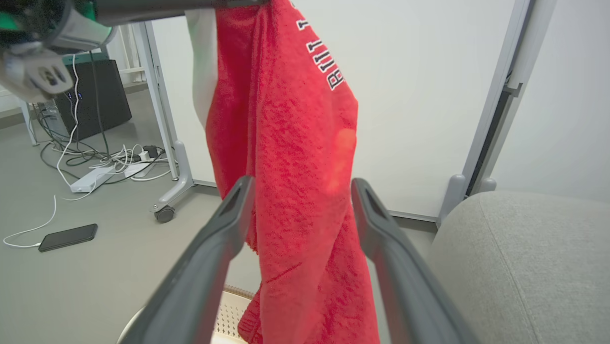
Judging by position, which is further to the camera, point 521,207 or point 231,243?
point 521,207

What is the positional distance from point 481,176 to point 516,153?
4.06 inches

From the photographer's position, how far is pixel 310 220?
12.8 cm

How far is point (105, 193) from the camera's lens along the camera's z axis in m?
1.041

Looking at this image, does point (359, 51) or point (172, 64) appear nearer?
point (359, 51)

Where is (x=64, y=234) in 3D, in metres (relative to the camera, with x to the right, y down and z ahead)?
(-0.835, 0.216, 0.810)

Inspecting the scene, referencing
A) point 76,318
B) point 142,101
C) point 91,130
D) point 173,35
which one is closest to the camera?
point 76,318

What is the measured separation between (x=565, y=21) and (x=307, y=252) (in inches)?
29.36

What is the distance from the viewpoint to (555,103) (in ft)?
1.806

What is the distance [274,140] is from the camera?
0.122 meters

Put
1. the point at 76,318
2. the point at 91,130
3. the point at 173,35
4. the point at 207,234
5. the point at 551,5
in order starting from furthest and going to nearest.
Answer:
1. the point at 91,130
2. the point at 173,35
3. the point at 76,318
4. the point at 551,5
5. the point at 207,234

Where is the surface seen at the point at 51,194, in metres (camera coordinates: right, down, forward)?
(-1.119, 0.101, 1.028)

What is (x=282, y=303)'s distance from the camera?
0.130 m

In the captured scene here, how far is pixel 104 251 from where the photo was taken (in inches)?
29.88

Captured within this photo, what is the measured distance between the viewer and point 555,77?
528mm

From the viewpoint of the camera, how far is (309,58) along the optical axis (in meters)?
0.124

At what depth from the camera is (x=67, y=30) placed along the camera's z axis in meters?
0.125

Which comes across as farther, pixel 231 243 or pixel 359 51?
pixel 359 51

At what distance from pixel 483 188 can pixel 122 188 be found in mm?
1389

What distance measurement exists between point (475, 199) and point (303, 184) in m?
0.460

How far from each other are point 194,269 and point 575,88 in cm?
82.7

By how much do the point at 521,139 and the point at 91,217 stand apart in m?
1.425

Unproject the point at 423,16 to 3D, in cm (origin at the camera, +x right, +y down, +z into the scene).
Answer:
(27.3, -35.9, 55.0)
